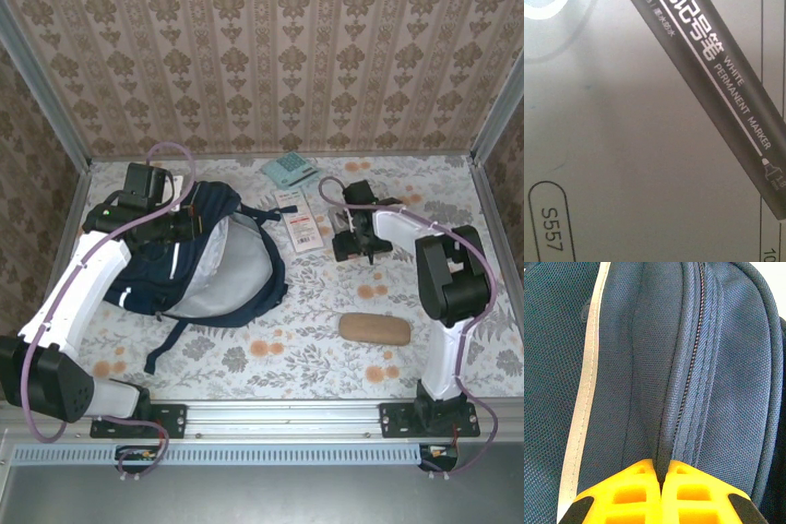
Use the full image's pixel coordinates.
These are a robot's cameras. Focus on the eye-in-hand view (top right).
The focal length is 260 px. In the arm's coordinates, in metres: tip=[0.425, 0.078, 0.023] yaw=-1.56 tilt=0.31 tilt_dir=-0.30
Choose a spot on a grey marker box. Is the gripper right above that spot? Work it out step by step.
Grey marker box: at (627, 162)
Where the gripper would land: (679, 220)
Error right in the image ≈ -0.015 m
Error up in the image ≈ 0.030 m
Image right, in the arm's axes = (cos(yaw), sin(yaw)) = (cos(-1.56), sin(-1.56)) = (0.011, -1.000)
Image up, in the arm's axes = (-sin(yaw), cos(yaw)) = (1.000, 0.011)
Move = error right × image right + error up × image up = -0.015 × (0.011, -1.000) + 0.030 × (1.000, 0.011) = (0.030, 0.015) m
Goal = tip + move = (0.425, 0.078) + (0.030, 0.015) = (0.455, 0.093) m
Distance to move = √(0.030² + 0.015²) = 0.034 m
Lined up (within 0.02 m)? 0.034 ≥ 0.02, so no
